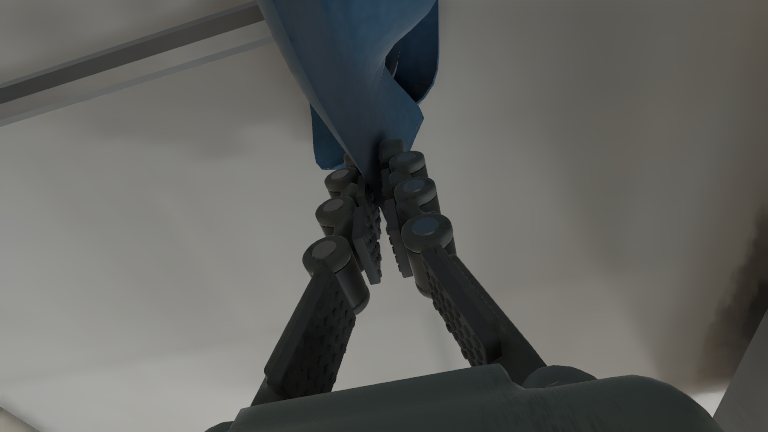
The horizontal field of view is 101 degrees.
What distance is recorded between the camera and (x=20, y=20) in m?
0.228

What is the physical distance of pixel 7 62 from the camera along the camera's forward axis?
0.792ft

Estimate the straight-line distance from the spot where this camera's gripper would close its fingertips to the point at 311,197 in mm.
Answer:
167

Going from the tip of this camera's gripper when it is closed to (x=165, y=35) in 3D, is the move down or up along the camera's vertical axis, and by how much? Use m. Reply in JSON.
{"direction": "up", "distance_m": 0.058}

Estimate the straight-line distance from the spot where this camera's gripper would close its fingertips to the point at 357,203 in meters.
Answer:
0.029

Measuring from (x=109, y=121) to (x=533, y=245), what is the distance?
40.2 cm

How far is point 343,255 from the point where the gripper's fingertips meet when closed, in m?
0.064

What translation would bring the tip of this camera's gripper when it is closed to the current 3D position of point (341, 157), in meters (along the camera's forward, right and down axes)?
(0.079, -0.028, -0.025)

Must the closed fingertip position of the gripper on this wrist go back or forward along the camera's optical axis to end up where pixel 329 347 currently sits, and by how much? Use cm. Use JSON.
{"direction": "back", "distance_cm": 6.5}

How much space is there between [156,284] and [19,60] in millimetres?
226

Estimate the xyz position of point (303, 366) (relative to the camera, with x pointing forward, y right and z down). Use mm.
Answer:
(72, -18, 34)

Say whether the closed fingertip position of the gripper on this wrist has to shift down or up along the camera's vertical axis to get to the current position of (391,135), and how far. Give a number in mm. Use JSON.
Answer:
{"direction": "up", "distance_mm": 26}

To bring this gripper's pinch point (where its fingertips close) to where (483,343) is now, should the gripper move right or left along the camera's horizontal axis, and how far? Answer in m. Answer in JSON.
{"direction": "right", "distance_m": 0.021}

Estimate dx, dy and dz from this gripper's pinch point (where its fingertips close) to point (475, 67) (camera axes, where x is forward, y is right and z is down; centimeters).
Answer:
(9.6, 7.2, -9.7)

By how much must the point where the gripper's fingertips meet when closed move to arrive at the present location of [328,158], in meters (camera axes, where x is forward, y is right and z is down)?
(0.079, -0.037, -0.024)

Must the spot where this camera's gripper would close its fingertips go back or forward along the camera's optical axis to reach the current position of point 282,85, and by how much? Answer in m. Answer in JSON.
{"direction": "forward", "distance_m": 0.102}

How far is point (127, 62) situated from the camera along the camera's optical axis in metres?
0.136

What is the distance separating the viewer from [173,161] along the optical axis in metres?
0.283

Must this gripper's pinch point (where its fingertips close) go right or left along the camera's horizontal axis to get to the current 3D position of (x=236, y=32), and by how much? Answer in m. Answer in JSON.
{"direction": "left", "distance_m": 0.058}

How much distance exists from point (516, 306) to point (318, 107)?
35.9cm
